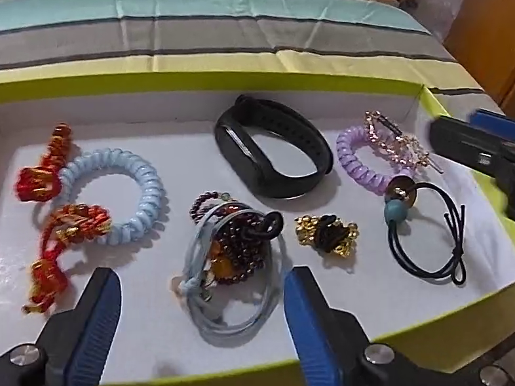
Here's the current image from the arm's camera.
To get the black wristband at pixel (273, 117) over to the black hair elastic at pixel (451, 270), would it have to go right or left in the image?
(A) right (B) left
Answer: A
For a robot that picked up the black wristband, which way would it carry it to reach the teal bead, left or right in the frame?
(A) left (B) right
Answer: B
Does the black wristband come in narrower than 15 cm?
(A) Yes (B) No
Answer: A
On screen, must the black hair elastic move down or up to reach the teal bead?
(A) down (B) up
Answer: B
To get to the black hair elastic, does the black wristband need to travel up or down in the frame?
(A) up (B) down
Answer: B
